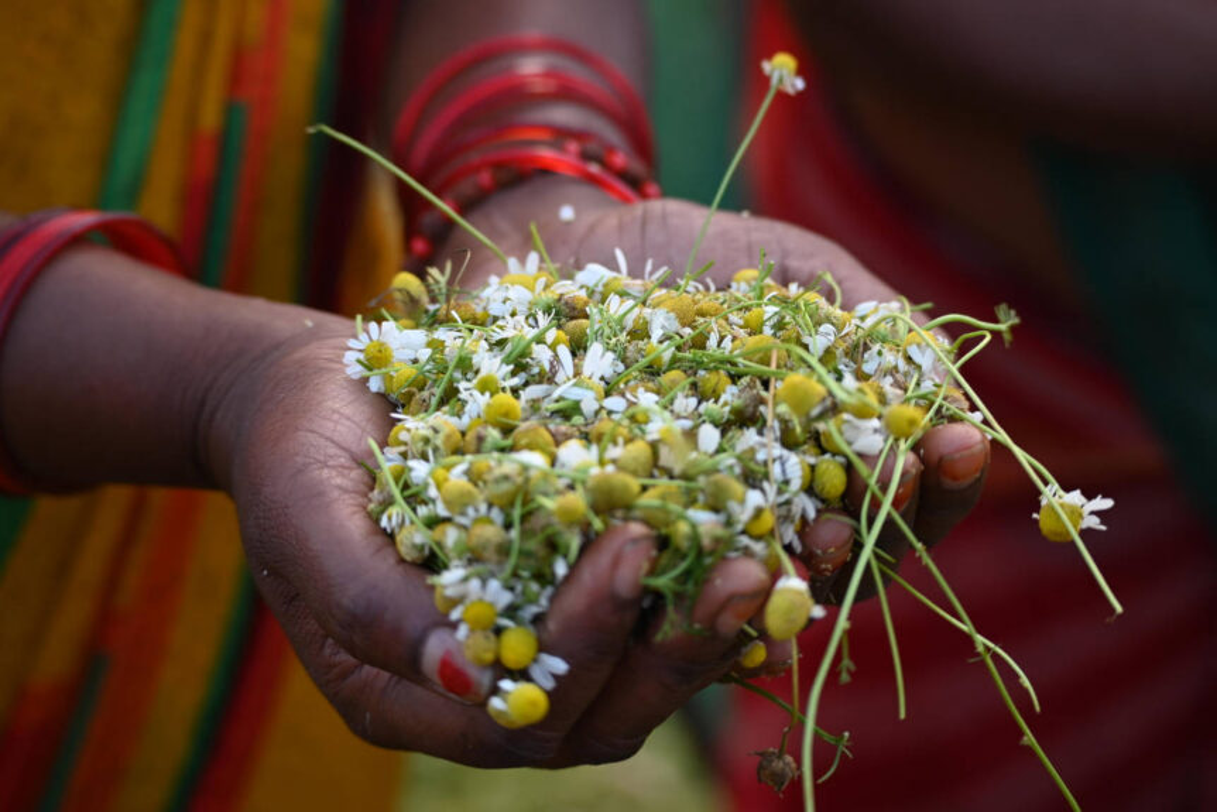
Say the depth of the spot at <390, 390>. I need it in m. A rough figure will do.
about 0.35 meters
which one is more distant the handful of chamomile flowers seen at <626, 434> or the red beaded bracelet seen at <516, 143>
the red beaded bracelet
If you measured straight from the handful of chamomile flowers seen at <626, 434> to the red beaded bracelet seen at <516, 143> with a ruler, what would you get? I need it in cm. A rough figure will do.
about 17 centimeters
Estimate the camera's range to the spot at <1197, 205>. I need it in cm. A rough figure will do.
about 51 centimeters
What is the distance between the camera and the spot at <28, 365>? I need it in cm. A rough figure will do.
about 40 centimeters
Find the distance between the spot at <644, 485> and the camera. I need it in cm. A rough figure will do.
about 32 centimeters
